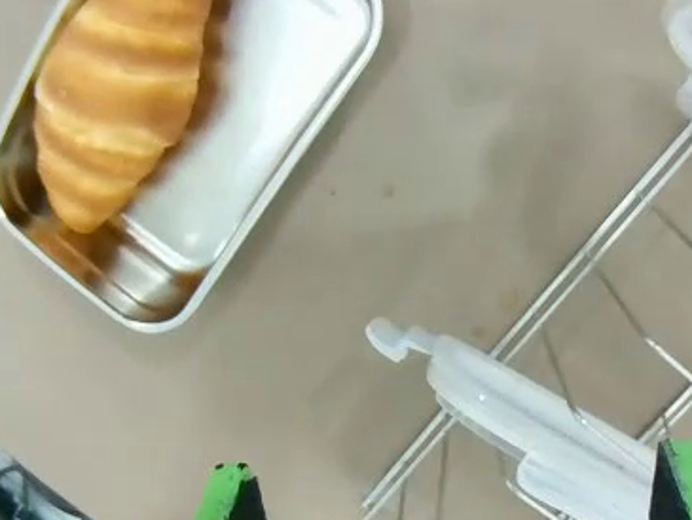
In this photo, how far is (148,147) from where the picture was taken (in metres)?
0.29

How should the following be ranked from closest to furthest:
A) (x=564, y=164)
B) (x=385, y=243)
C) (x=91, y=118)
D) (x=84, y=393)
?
(x=91, y=118)
(x=564, y=164)
(x=385, y=243)
(x=84, y=393)

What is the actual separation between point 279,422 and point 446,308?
113mm

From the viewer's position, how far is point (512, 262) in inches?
12.47

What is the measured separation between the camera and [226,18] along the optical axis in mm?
309

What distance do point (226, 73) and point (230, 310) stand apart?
0.12 m

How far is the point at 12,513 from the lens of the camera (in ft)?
2.02

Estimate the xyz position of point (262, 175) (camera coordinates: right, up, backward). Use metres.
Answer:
(-0.040, 0.040, -0.328)

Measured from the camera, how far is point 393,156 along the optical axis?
0.32m

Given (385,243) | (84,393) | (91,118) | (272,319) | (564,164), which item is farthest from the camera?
(84,393)

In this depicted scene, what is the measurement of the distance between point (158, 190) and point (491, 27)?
17.8 cm

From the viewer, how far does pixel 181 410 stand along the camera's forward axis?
0.38m

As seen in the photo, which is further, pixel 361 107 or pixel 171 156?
pixel 171 156

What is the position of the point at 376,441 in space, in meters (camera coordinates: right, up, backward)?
(0.015, -0.096, -0.358)

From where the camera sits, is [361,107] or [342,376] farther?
[342,376]

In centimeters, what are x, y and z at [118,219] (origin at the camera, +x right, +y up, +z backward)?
(-11.8, 2.2, -34.5)

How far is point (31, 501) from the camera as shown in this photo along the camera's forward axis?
2.004ft

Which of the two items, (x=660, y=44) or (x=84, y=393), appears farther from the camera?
(x=84, y=393)

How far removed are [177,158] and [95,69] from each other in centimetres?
7.4

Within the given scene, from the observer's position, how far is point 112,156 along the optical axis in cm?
28.7

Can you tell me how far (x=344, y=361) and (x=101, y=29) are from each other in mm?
197

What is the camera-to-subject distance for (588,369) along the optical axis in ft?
1.06

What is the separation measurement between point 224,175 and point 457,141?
11.2cm
